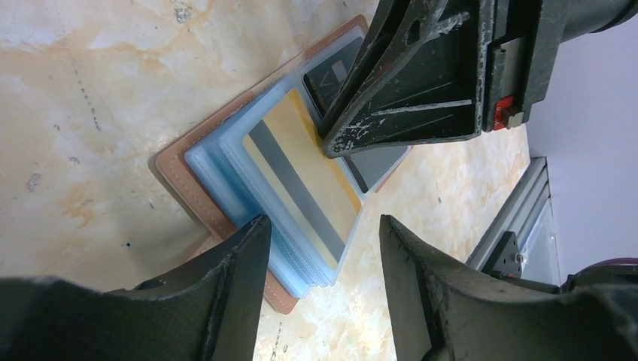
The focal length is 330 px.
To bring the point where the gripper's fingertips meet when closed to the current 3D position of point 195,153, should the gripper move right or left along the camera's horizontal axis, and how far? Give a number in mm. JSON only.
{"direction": "left", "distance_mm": 53}

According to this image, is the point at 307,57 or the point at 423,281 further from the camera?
the point at 307,57

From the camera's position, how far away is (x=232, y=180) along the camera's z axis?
0.459ft

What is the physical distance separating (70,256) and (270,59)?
4.83 inches

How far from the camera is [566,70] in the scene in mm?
477

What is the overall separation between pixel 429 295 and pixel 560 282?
716mm

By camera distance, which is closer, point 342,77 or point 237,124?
point 237,124

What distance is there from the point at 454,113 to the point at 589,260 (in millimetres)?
611

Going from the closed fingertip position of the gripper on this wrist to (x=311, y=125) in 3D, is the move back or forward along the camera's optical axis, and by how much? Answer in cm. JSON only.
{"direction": "forward", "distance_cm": 3.0}

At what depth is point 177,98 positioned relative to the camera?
138 millimetres

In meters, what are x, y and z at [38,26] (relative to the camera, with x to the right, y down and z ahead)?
(-0.095, -0.051, 0.107)

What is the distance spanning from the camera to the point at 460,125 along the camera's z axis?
16.4 centimetres

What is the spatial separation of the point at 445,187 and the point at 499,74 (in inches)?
7.19

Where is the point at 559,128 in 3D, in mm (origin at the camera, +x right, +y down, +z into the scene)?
(379, -84, 518)

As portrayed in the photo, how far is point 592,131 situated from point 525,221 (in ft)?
0.589

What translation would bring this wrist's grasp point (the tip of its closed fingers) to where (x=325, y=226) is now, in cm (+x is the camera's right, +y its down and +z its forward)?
(0.1, 0.5, 2.5)

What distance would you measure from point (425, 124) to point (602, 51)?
454mm

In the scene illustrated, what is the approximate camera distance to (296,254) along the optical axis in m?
0.159

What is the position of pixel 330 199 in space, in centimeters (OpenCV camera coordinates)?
(0.4, 1.1, 18.3)

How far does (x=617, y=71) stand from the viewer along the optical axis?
1.454 ft

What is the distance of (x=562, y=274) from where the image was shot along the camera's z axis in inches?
24.53

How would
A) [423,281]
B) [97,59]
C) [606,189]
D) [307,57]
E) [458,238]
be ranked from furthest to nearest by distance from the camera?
[606,189], [458,238], [307,57], [97,59], [423,281]

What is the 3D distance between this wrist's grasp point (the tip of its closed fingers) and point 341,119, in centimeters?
5.3

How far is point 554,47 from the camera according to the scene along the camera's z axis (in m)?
0.122

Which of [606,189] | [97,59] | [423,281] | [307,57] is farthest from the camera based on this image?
[606,189]

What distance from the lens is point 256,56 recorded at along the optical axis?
164 mm
